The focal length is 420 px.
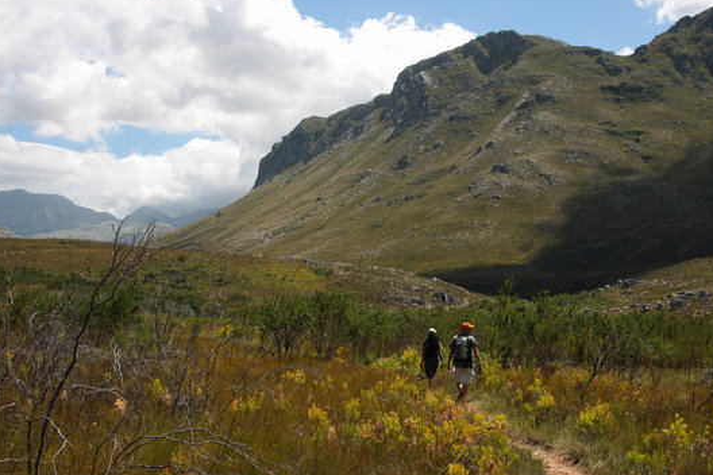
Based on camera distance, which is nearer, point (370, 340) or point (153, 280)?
point (370, 340)

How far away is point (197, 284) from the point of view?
35.3 metres

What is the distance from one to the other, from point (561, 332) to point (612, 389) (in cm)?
540

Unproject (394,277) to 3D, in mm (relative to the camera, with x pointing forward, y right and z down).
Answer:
(47676, 4455, 4556)

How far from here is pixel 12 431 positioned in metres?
4.54

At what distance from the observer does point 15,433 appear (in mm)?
4489

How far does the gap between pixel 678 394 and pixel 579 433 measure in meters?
2.89

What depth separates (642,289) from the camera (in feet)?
141

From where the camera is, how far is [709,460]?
4.70 metres

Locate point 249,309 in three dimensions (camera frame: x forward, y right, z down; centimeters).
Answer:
(1453, -359, 245)

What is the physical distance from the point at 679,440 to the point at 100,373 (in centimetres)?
834

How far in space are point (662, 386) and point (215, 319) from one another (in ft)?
73.5

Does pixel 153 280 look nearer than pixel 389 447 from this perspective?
No

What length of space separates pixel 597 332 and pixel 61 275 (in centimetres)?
3318

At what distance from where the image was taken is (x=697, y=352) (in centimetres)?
1251

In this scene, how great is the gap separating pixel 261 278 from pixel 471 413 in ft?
108

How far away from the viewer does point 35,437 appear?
4.48 meters

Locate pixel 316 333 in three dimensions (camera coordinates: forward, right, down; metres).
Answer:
(15.19, -1.38, 3.46)

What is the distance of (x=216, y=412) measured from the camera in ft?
18.6

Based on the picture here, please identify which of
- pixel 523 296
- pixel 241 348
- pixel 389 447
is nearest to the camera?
pixel 389 447

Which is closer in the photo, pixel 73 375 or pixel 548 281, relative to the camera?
pixel 73 375

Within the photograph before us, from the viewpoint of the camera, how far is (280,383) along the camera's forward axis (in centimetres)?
749

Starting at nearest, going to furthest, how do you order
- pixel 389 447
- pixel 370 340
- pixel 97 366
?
1. pixel 389 447
2. pixel 97 366
3. pixel 370 340
